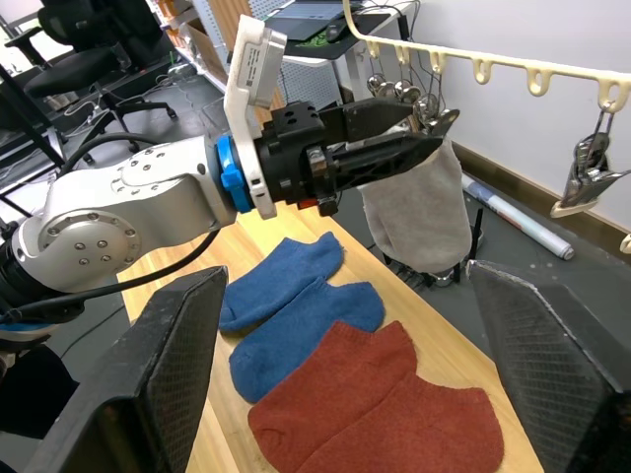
pixel (423, 350) farther than pixel (164, 390) by - 29.9 cm
pixel (406, 363) farther than pixel (393, 168) by - 10.5 cm
the grey sock at (419, 211) depth value - 35.7 cm
camera depth of pixel (297, 408) - 34.5 cm
estimated depth of pixel (436, 237) - 37.7 cm
point-to-point distance pixel (164, 390)–the grey sock at (419, 211) - 32.1 cm
line length pixel (297, 408) to pixel (406, 363) - 10.8 cm
camera range to pixel (455, 209) - 36.1 cm
